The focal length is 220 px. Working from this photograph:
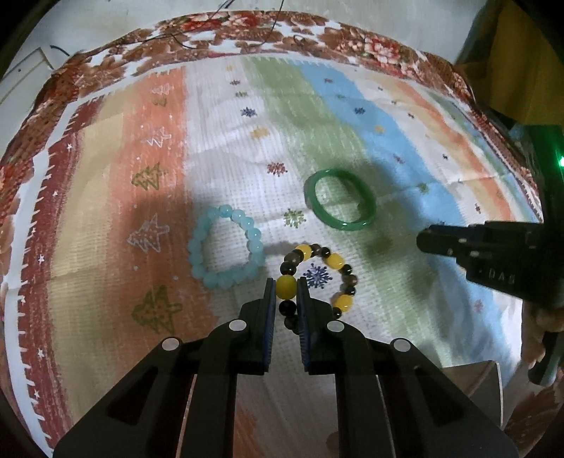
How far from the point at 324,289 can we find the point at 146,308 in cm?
14.4

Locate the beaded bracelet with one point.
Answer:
(314,274)

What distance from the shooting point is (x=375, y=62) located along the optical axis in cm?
53.5

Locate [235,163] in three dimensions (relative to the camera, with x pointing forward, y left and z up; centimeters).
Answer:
(21.2, 5.1, 7.2)

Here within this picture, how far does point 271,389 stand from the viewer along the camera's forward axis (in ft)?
0.410

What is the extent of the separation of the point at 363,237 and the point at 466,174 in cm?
32.8

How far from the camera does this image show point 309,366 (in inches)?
2.66

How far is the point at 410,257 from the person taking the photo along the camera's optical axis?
199mm

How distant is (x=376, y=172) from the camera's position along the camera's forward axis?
24.6 cm

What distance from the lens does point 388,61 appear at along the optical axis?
0.561 metres

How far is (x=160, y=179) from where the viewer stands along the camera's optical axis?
18.8cm

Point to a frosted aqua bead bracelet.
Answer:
[225,251]

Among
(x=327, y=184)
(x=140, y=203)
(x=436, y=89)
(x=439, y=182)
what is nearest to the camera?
(x=140, y=203)

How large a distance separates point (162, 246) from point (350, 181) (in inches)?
7.89

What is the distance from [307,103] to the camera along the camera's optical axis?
0.295 m

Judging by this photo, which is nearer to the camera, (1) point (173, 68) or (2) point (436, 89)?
(1) point (173, 68)

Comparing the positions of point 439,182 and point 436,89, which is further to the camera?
point 436,89

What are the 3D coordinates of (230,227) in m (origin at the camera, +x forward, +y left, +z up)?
(0.180, 0.047, 0.005)

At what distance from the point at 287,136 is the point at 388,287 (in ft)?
0.666
